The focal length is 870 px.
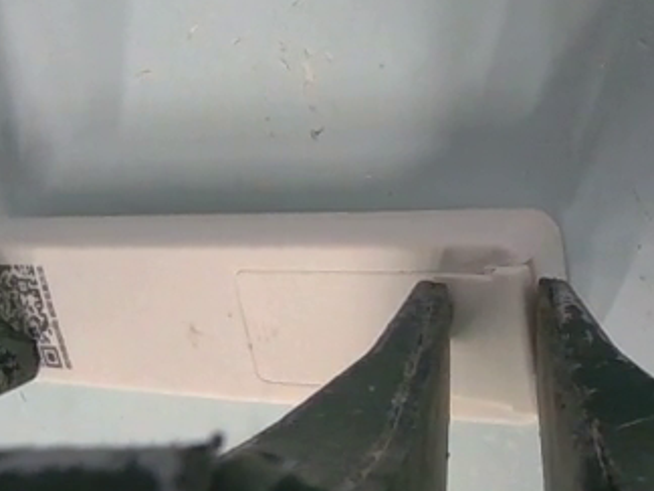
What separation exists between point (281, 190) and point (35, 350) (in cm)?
7.0

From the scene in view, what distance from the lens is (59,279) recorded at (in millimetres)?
199

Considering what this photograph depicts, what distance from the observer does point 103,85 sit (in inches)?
8.05

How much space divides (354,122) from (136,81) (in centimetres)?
5.5

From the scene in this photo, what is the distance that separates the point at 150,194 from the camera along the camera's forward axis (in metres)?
0.210

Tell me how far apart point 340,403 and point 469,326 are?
2.21 inches

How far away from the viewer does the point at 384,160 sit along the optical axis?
17.0 cm

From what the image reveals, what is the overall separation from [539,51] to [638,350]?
0.058m

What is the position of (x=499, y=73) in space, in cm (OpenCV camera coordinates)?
(3.0, -3.0, 15.0)

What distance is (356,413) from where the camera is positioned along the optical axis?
0.295ft

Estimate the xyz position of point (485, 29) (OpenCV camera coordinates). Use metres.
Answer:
(0.028, -0.038, 0.148)

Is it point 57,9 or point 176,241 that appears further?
point 57,9

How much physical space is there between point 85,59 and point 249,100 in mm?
44

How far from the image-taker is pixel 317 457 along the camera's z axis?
7.8 cm

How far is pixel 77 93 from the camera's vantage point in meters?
0.210

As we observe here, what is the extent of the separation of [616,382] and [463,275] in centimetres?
5.1

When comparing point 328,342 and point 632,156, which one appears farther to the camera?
point 328,342

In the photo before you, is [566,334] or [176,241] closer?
[566,334]

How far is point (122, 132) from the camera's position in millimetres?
207

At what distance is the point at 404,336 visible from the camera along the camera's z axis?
0.114 metres

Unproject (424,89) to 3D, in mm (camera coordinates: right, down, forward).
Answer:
(18, -29, 159)

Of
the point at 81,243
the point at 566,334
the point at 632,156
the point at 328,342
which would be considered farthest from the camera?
the point at 81,243

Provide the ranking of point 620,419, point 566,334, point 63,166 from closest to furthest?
1. point 620,419
2. point 566,334
3. point 63,166
